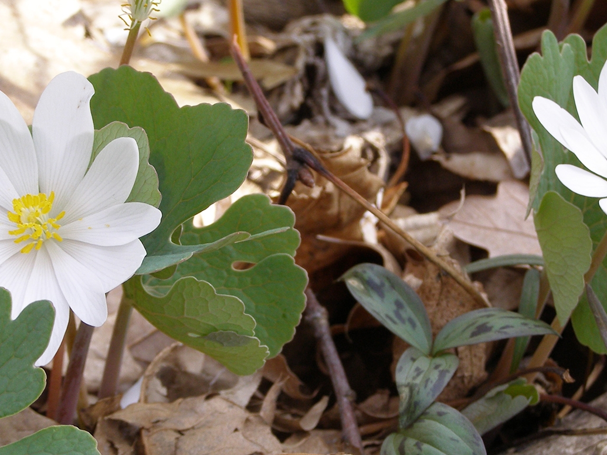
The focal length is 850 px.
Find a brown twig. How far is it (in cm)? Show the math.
Pixel: (315, 163)
Opposite edges: (230, 53), (486, 306)
Apparent span = sqrt((486 - 230)^2 + (306 - 53)^2) = 360 px
Actual span: about 8.0 cm
Depth = focal length * actual span / apparent span = 850 * 8.0 / 360 = 18.9 cm
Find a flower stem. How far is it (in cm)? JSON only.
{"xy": [588, 276], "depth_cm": 16.5}
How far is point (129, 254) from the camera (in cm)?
13.1
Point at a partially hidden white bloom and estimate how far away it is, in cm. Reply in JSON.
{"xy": [24, 207], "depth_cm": 14.1}
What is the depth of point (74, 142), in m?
0.138
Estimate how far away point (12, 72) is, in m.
0.262
